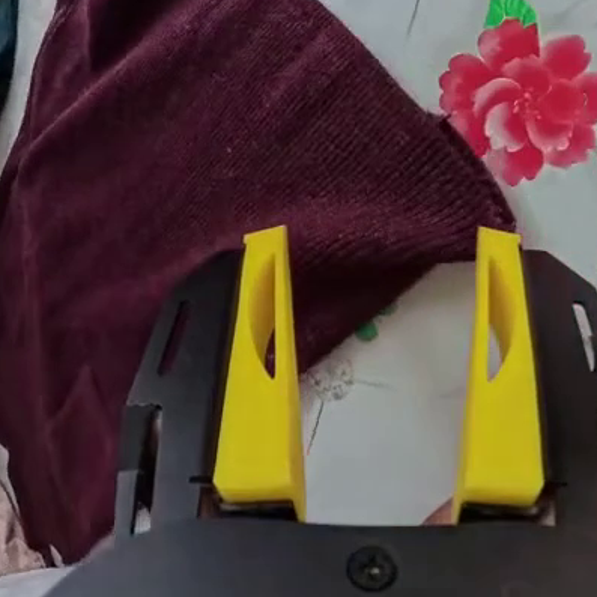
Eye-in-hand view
closer to camera: point [11, 372] or point [278, 594]? Point [278, 594].
If I'm looking through this camera, how far away is point [203, 178]? Round it. Spell it out. Thirty-one centimetres.
Tell me whether point [245, 146] is closer to the camera than point [421, 107]. (yes/no) No.
